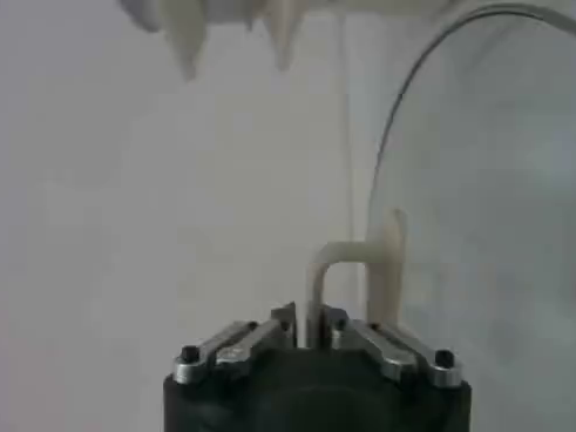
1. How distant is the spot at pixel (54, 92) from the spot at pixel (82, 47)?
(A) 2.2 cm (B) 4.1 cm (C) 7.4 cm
(C)
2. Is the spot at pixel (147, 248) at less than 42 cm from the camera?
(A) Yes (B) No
(B)
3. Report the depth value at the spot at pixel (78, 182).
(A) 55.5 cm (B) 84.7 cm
(A)
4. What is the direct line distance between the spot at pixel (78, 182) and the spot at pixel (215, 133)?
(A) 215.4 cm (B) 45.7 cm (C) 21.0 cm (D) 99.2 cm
(C)
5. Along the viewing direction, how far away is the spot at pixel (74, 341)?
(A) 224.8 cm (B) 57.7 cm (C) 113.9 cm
(B)
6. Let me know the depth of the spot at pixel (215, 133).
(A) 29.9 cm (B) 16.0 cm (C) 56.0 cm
(C)
